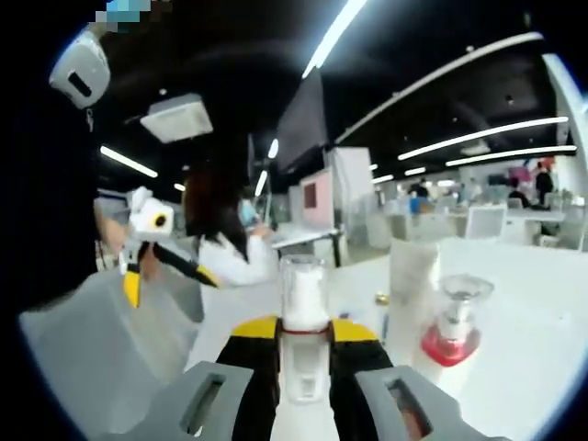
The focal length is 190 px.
[INFO] the point at 422,347 distance from viewpoint: 0.10 meters
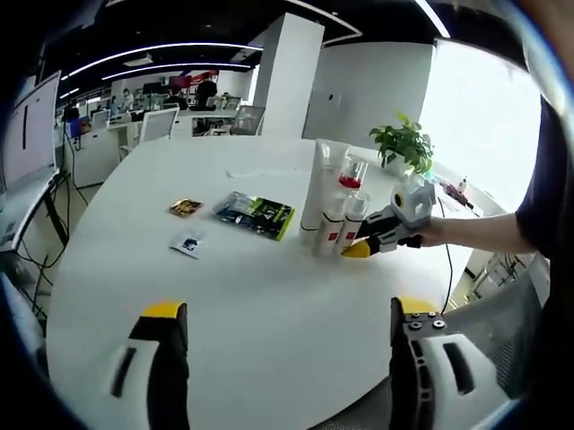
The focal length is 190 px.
[INFO] the point at 402,194 distance from viewpoint: 0.28 meters
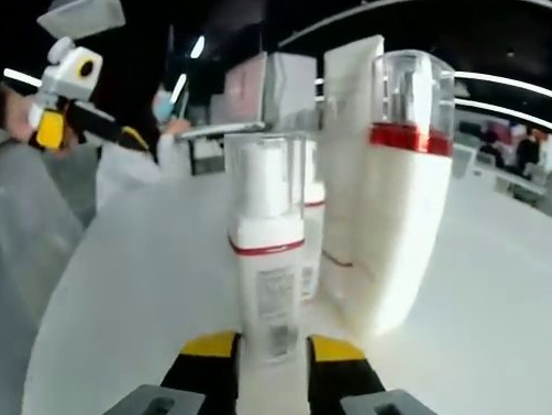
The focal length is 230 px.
[INFO] the point at 272,273 distance from viewpoint: 0.08 meters
